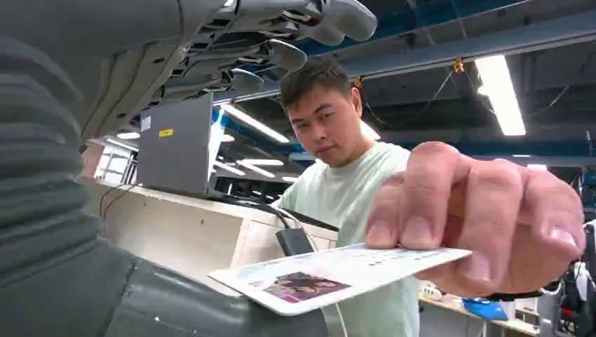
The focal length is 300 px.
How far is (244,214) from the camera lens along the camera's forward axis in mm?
400

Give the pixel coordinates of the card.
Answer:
(330, 273)

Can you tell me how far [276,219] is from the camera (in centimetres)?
42.4

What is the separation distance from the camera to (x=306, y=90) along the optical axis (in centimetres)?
55.4
